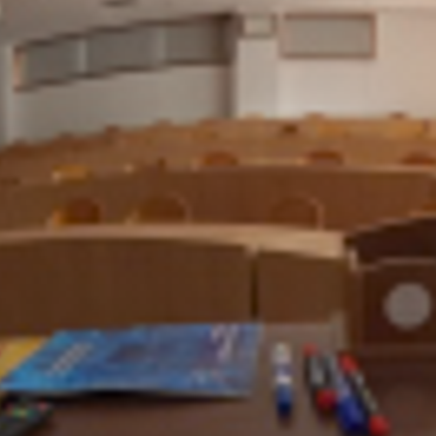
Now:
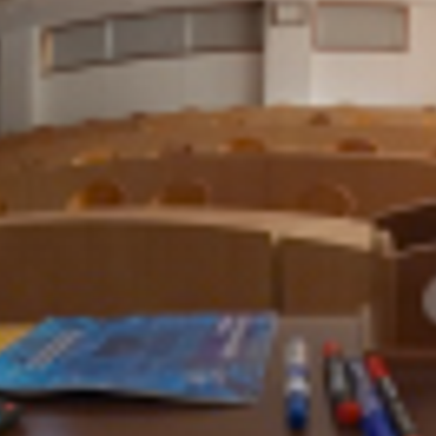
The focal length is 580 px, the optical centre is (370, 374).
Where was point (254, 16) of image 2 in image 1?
[222, 29]
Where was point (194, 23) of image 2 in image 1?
[166, 35]
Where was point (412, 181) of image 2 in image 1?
[381, 190]
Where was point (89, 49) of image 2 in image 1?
[62, 64]
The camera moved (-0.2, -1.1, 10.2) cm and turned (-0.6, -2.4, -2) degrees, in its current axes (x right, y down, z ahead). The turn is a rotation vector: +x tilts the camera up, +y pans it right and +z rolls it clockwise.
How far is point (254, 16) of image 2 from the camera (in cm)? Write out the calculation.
Same point in image 1: (222, 29)
Lens distortion: too large to triangulate
Depth by eye ≈ 586.2 cm
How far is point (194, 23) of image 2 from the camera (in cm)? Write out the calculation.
Same point in image 1: (166, 35)
Lens distortion: too large to triangulate
Depth by eye ≈ 578.5 cm
